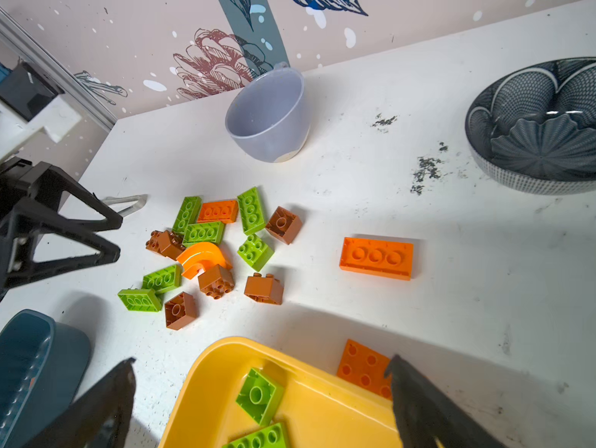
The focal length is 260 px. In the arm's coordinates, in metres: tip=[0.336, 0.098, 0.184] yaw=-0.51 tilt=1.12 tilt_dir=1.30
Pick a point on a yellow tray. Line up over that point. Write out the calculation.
Yellow tray: at (339, 419)
Spot straight below the gripper: (331, 390)
Gap right in the image: about -0.010 m (measured in the arm's xy plane; from this camera angle, the point appears right of the landing spot)
Gap up in the image: about -0.016 m
Image right, in the arm's axes = (cos(yaw), sin(yaw)) = (cos(-0.51), sin(-0.51)) = (0.873, -0.488)
Image up, in the arm's axes = (-sin(yaw), cos(yaw)) = (0.488, 0.873)
Move = gap right * image right + gap up * image up = -0.010 * (0.873, -0.488) + (-0.016) * (0.488, 0.873) = (-0.017, -0.009) m
New position = tip + move = (0.336, 0.098) + (-0.017, -0.009) = (0.319, 0.089) m
Distance to move = sqrt((-0.017)^2 + (-0.009)^2) = 0.019 m
Already lined up (within 0.02 m)? 0.019 < 0.02, so yes
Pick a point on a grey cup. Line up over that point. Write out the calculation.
Grey cup: at (268, 115)
Spot straight below the gripper: (331, 390)
Gap right in the image: about -0.046 m
Gap up in the image: about 0.343 m
Image right, in the arm's axes = (cos(yaw), sin(yaw)) = (cos(-0.51), sin(-0.51)) = (0.873, -0.488)
Image up, in the arm's axes = (-sin(yaw), cos(yaw)) = (0.488, 0.873)
Move = gap right * image right + gap up * image up = -0.046 * (0.873, -0.488) + 0.343 * (0.488, 0.873) = (0.127, 0.322) m
New position = tip + move = (0.336, 0.098) + (0.127, 0.322) = (0.463, 0.420) m
Distance to move = sqrt(0.127^2 + 0.322^2) = 0.346 m
Already lined up (within 0.02 m)? 0.346 >= 0.02, so no
